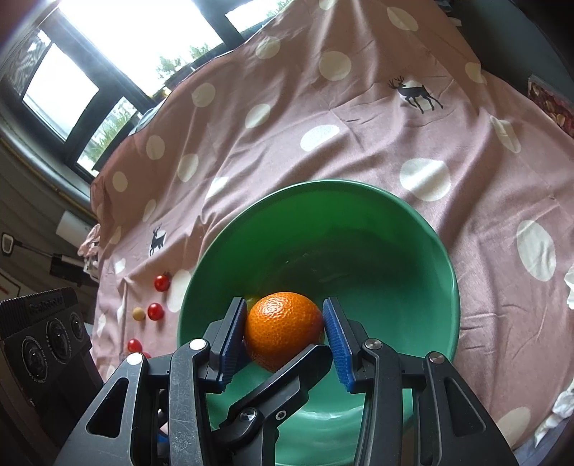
Between the pink dotted cloth seen at (x=359, y=118) and the green plastic bowl seen at (x=323, y=184), the one that comes first in depth is the green plastic bowl.
Checking the spot at pixel (x=263, y=375) against the dimpled orange seen at (x=283, y=323), the farther from the camera turns out to be the spot at pixel (x=263, y=375).
In this image, the depth of the spot at pixel (x=466, y=237) is roughly 15.9 cm.
From the lens, the spot at pixel (x=456, y=260) is about 15.6 cm away.
Out of the spot at pixel (x=345, y=115) and the spot at pixel (x=389, y=270), closest to the camera is the spot at pixel (x=389, y=270).
Judging by eye, the spot at pixel (x=293, y=315) is 9.9 cm from the camera.
